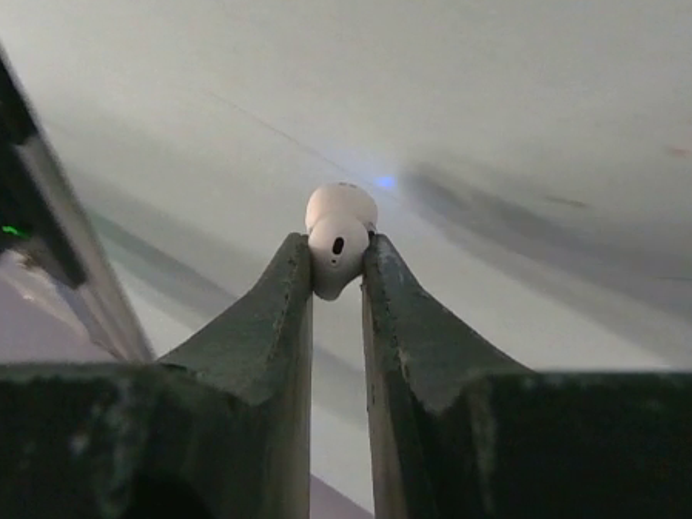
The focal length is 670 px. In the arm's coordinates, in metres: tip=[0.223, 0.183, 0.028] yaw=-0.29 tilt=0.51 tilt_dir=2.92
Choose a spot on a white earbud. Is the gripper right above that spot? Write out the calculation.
White earbud: pixel (339, 222)
Going straight down, the gripper lands at: (379, 178)
Offset right in the picture ≈ 0.002 m
Offset up in the picture ≈ 0.012 m (measured parallel to the ground, though from here the point appears below the landing spot)
Picture right, in the arm's axes = (cos(yaw), sin(yaw)) = (cos(-0.29), sin(-0.29)) = (0.958, -0.286)
Picture up, in the arm's axes = (-sin(yaw), cos(yaw)) = (0.286, 0.958)
Move = offset right * picture right + offset up * picture up = 0.002 * (0.958, -0.286) + 0.012 * (0.286, 0.958) = (0.005, 0.011) m
New position = tip + move = (0.223, 0.183) + (0.005, 0.011) = (0.228, 0.194) m
Length of the move = sqrt(0.005^2 + 0.011^2) = 0.012 m
Lined up (within 0.02 m)? 0.012 < 0.02, so yes
